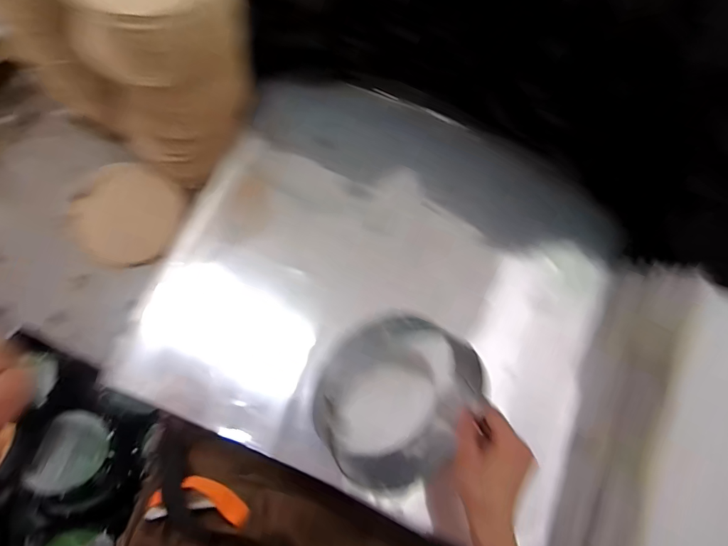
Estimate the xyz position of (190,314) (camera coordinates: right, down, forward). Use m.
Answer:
(-0.244, 0.058, 0.573)

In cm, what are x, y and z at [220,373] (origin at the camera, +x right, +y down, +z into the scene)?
(-20.2, 14.0, 57.6)

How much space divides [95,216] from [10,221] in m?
0.132

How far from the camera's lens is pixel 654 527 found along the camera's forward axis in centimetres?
54.0

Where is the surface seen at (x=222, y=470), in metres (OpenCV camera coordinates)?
(-0.166, 0.231, 0.483)

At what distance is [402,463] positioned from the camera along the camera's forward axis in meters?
0.493

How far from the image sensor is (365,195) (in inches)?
24.30

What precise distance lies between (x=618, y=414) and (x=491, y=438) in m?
0.191

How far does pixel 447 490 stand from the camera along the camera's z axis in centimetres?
46.8

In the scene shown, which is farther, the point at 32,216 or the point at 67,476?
the point at 67,476

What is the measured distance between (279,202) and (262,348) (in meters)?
0.214

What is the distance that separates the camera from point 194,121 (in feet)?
1.727

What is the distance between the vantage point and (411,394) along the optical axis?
55.7cm

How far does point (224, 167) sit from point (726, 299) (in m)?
0.697

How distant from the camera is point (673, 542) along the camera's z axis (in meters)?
0.529

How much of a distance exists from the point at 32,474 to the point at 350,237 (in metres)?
0.751

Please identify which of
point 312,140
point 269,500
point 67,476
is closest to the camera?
point 269,500

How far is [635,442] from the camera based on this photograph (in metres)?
0.526

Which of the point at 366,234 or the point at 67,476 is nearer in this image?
the point at 366,234

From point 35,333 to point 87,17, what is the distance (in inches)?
15.02

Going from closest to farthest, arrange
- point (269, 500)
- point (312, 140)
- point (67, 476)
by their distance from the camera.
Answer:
1. point (269, 500)
2. point (312, 140)
3. point (67, 476)

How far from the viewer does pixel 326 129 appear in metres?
0.603

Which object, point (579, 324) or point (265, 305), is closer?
point (579, 324)
